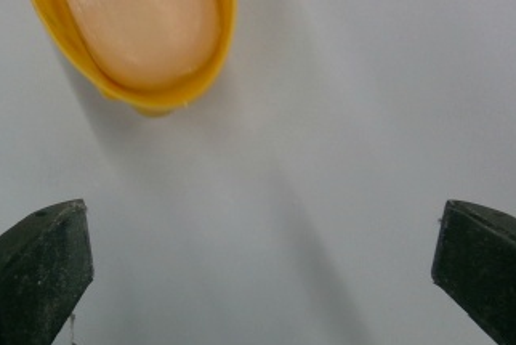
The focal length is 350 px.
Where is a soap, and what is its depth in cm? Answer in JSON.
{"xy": [149, 37], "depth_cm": 13.0}
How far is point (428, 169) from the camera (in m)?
0.17
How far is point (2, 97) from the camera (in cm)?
18.0
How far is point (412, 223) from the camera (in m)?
0.17
